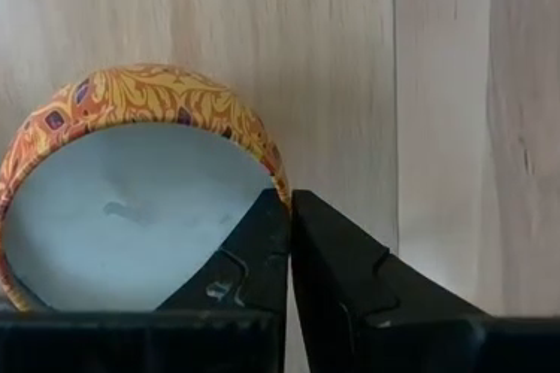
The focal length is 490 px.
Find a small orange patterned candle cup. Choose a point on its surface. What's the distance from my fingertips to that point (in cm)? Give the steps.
Where the fingertips would meet: at (288, 222), depth ≈ 11.0 cm
Small orange patterned candle cup: at (142, 164), depth ≈ 10.1 cm
Ahead = object depth - fingertip depth = 10.1 - 11.0 = -0.9 cm
Right of the fingertips ≈ -3.1 cm
Down from the fingertips ≈ -1.3 cm
Total distance = sqrt(ahead^2 + right^2 + down^2) = sqrt((-0.9)^2 + (-3.1)^2 + (-1.3)^2) = 3.5 cm
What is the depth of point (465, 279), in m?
0.298
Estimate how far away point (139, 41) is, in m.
0.126
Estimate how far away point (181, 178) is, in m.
0.103
